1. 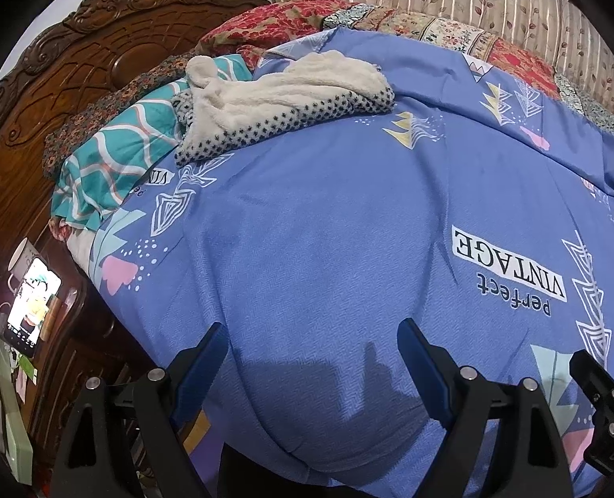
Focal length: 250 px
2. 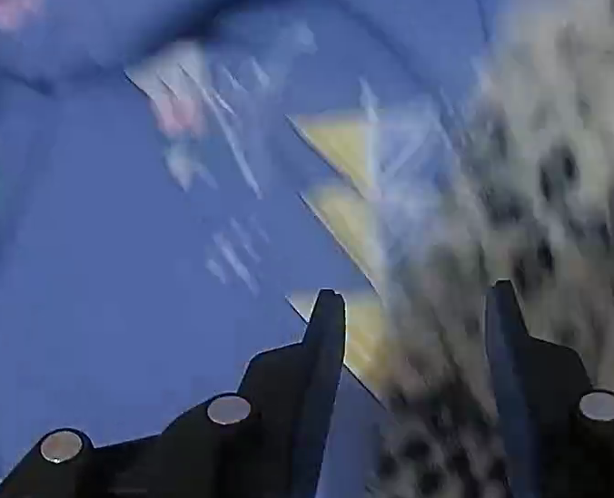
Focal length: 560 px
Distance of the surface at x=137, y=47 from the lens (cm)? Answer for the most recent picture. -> 33.8 cm
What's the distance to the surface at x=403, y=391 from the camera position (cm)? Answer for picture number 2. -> 18.2 cm
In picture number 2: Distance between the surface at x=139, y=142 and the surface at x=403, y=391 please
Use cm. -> 23.7 cm
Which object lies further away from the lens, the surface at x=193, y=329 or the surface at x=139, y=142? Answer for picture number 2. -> the surface at x=139, y=142
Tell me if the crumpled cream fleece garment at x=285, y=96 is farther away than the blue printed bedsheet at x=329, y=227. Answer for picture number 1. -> yep
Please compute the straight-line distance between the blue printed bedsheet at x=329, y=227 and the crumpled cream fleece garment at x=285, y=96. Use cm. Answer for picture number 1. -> 30.5 cm
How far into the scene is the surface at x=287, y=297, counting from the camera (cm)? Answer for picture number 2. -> 25.2 cm
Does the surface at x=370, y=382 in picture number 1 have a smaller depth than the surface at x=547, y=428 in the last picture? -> nope
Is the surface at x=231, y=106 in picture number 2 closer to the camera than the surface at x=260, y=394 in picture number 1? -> nope
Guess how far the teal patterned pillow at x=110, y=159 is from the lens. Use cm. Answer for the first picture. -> 30.3 cm
